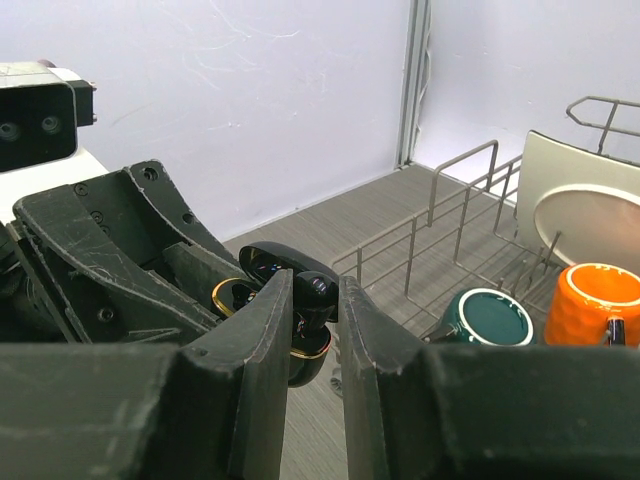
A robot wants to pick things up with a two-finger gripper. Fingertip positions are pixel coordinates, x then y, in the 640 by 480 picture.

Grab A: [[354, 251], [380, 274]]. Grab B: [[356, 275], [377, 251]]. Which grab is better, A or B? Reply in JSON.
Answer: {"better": "A", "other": "too_narrow"}

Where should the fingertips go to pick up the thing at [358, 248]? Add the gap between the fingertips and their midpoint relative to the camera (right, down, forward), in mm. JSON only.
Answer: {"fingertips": [[367, 250], [383, 264]], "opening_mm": 29, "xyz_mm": [59, 20, 429]}

